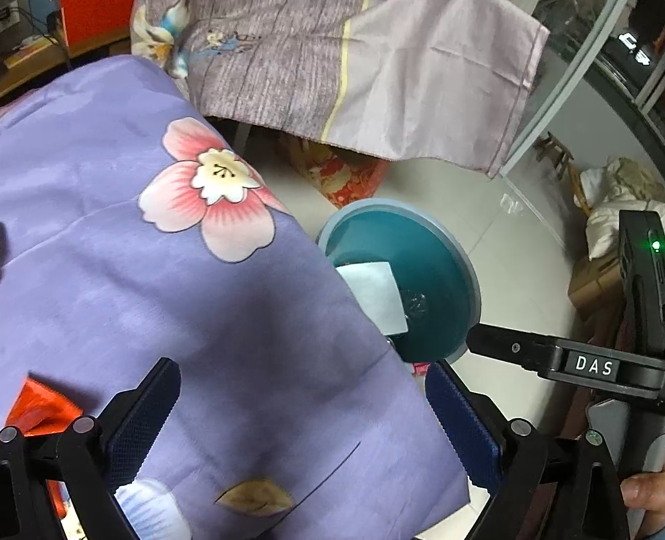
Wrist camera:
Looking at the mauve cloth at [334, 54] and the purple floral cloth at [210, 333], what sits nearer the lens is the purple floral cloth.
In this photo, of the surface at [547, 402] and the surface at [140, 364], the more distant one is the surface at [547, 402].
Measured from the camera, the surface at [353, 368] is 21.7 centimetres away.
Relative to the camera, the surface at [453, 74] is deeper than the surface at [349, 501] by 30.4 centimetres.
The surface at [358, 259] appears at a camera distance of 49.8 centimetres.
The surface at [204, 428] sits 16.9 centimetres from the camera.
